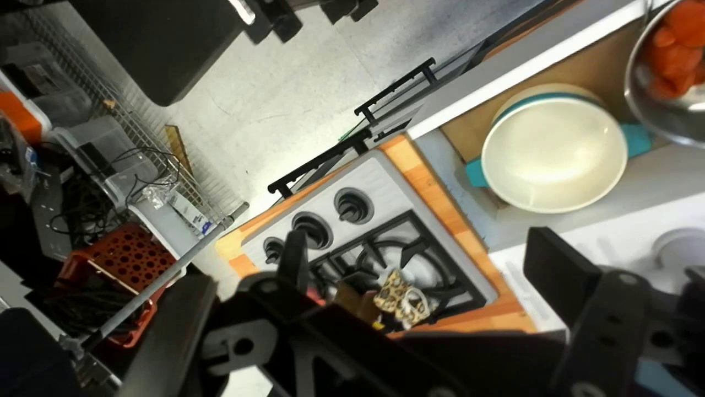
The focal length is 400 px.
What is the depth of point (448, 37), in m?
0.907
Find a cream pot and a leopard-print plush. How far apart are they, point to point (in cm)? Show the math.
Cream pot: at (557, 148), depth ≈ 43.1 cm
Leopard-print plush: at (392, 291), depth ≈ 46.4 cm
Gap in the image plane ≈ 23.5 cm
Depth gap = 46.4 − 43.1 = 3.3 cm
Straight-line distance = √(gap in the image plane² + depth gap²) = √(23.5² + 3.3²) = 23.7 cm
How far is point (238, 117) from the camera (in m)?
1.288
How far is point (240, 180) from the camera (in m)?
1.435
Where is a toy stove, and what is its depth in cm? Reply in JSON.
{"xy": [379, 171], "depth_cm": 42.9}
